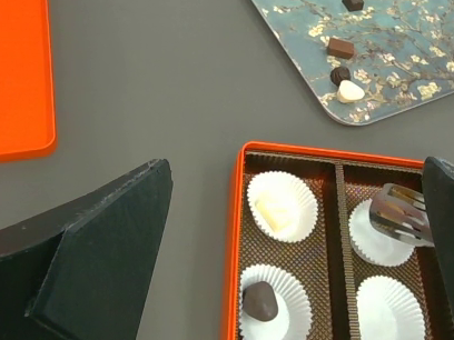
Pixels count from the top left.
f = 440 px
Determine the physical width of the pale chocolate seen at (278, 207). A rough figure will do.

about 0.04 m

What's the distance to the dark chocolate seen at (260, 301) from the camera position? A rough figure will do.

about 0.38 m

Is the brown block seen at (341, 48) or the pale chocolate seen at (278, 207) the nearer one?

the pale chocolate

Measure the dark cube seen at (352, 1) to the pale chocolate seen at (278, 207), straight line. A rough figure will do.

about 0.38 m

